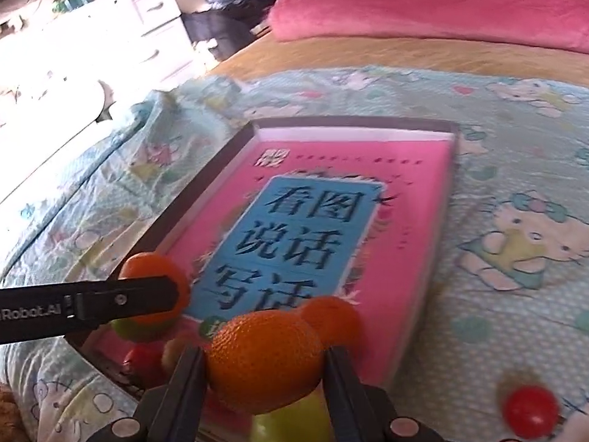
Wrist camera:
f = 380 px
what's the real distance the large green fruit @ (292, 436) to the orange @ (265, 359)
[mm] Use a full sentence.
Measured point to point, the large green fruit @ (292, 436) and the orange @ (265, 359) are 65 millimeters apart.
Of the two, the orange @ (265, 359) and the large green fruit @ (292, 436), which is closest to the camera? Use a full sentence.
Depth-wise, of the orange @ (265, 359) and the large green fruit @ (292, 436), the nearer is the orange.
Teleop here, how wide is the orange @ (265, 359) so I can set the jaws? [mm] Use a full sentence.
For the orange @ (265, 359), the width is 36 millimeters.
